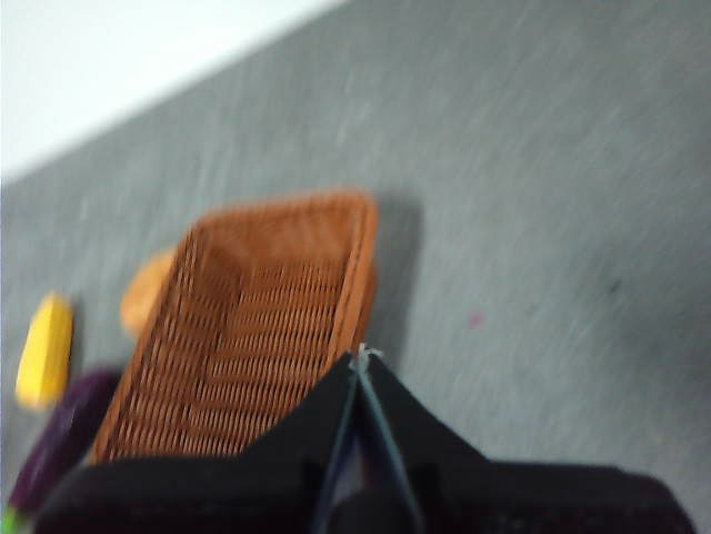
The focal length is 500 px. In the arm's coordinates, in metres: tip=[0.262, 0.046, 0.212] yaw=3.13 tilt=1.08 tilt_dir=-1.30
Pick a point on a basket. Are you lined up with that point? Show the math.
Basket: pixel (268, 323)
Spot straight below the gripper: (525, 506)
Offset right in the picture ~ -0.171 m
Offset up in the picture ~ 0.141 m
Picture right, in the arm's axes = (cos(yaw), sin(yaw)) = (cos(3.13), sin(3.13)) = (-1.000, 0.012)
Picture up, in the arm's axes = (-sin(yaw), cos(yaw)) = (-0.012, -1.000)
Move = offset right * picture right + offset up * picture up = -0.171 * (-1.000, 0.012) + 0.141 * (-0.012, -1.000) = (0.169, -0.143) m
Target = tip + move = (0.262, 0.046) + (0.169, -0.143) = (0.431, -0.097) m
Length of the move = sqrt(0.169**2 + (-0.143)**2) = 0.221 m
Lined up (within 0.02 m)? 0.221 >= 0.02, so no
